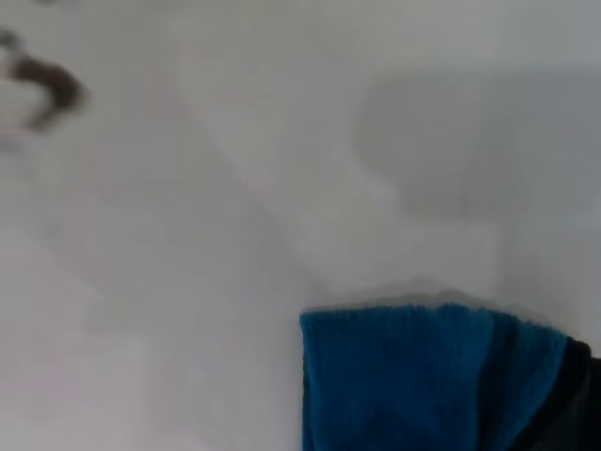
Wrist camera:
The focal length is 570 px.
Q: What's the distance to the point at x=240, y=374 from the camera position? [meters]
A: I'd say 0.208 m.
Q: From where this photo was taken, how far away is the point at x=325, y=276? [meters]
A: It's about 0.211 m away.
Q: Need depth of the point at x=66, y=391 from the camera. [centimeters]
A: Estimated at 20.3 cm.
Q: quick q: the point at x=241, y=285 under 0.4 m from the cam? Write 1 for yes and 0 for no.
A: 1
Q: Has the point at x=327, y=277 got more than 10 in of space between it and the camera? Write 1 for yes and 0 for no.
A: 0
